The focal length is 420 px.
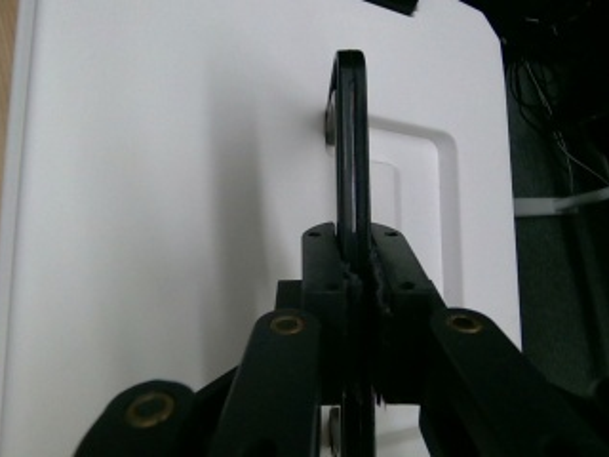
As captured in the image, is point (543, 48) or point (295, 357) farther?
point (543, 48)

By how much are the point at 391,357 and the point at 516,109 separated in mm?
1729

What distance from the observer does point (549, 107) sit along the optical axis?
1628mm

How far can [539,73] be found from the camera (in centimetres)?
163.8

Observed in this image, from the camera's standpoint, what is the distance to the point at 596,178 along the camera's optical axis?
165.3 centimetres

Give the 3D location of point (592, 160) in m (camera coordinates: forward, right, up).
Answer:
(1.702, 1.213, 0.284)

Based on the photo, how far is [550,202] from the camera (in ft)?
4.944

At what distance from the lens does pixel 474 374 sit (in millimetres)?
59

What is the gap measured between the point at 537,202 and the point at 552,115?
0.400m

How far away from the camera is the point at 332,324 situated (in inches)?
3.04

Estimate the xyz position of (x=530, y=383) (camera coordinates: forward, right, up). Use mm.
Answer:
(56, 31, -21)

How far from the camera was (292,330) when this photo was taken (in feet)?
0.230

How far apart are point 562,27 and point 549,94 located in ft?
0.817

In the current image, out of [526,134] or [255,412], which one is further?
[526,134]

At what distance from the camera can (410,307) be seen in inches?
2.97

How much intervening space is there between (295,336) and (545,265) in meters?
1.673
